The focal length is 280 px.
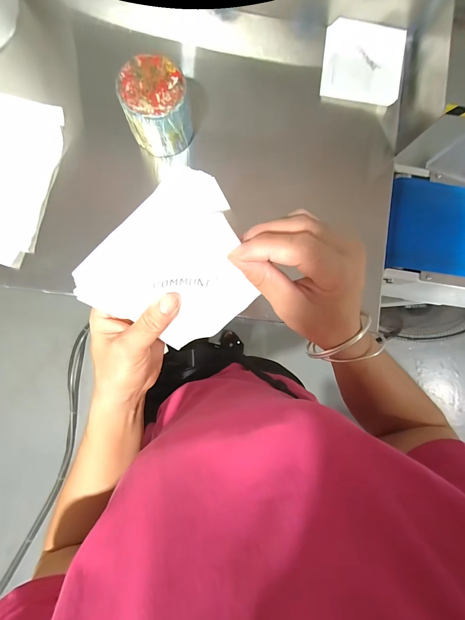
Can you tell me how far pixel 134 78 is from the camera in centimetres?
35.3

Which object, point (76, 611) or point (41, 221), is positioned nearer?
point (76, 611)

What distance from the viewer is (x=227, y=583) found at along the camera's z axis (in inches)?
5.80

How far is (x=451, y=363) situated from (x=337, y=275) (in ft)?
5.25

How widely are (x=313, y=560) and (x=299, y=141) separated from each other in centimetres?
58.8

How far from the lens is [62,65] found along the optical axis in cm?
55.7

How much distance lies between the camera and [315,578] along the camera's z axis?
0.466 feet

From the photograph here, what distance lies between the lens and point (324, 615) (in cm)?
12.9

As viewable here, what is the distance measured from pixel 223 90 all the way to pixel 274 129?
0.11m

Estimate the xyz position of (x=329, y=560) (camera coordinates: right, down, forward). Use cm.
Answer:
(5.1, 13.1, 14.7)

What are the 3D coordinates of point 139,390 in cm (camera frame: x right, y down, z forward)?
(-8.5, 7.4, 25.8)

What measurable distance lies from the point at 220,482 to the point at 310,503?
6.0cm

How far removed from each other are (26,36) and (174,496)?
0.70 meters

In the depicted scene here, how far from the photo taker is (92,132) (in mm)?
685

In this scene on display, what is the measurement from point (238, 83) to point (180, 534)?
0.62 meters

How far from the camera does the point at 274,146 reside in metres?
0.54

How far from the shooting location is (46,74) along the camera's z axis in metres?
0.52

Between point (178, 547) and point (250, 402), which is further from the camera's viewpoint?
point (250, 402)

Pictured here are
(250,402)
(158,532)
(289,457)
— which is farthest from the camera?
(250,402)

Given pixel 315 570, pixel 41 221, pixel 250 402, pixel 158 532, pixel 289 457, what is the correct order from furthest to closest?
pixel 41 221 > pixel 250 402 > pixel 289 457 > pixel 158 532 > pixel 315 570

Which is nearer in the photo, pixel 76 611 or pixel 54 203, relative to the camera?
pixel 76 611

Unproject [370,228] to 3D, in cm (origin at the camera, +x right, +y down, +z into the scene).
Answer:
(23.9, -14.1, 48.7)

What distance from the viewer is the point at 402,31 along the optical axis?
0.46 m
